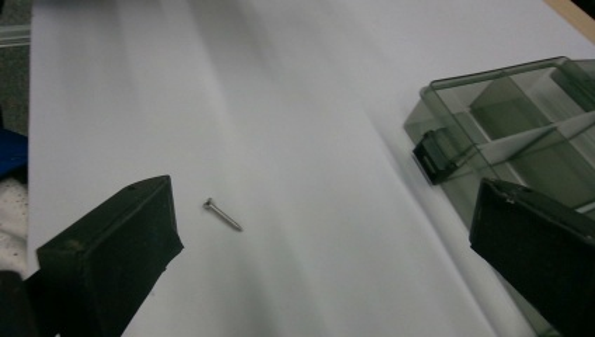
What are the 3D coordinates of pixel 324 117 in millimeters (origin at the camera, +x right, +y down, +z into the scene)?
(19, -35, 213)

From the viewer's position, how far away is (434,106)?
0.18 meters

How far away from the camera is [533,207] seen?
7.0cm

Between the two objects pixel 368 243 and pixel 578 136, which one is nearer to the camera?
pixel 368 243

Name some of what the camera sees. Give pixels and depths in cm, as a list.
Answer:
- screw (223, 214): 16.6 cm

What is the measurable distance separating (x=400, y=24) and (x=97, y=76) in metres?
0.25

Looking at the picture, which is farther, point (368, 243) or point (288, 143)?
point (288, 143)

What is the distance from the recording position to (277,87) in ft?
0.72

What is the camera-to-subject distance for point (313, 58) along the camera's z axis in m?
0.24

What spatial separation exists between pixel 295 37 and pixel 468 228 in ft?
0.62

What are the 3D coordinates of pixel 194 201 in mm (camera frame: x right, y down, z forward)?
(-57, 19, 169)

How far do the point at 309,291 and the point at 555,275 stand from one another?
0.11 metres

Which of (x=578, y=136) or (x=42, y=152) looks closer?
(x=42, y=152)

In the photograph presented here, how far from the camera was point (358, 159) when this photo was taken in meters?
0.20

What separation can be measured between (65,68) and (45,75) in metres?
0.01

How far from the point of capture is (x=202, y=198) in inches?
6.71

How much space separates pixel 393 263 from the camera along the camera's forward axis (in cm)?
16.9

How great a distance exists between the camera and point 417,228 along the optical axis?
182 mm
